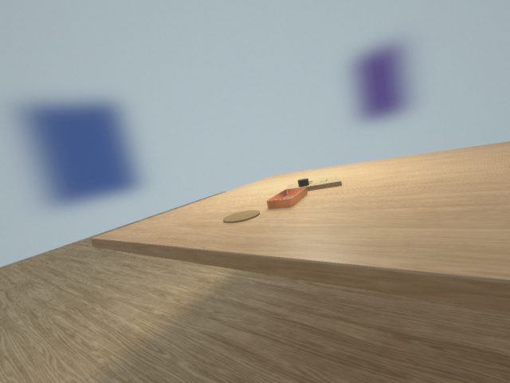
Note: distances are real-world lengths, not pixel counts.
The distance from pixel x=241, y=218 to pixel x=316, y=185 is 0.312m.
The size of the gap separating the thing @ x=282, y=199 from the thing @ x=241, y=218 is 0.031m.
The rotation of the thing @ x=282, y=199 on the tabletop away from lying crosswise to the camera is 62°.
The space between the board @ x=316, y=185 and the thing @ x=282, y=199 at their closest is 0.027m.
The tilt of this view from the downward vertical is 82°.
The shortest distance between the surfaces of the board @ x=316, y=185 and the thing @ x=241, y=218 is 0.192m.
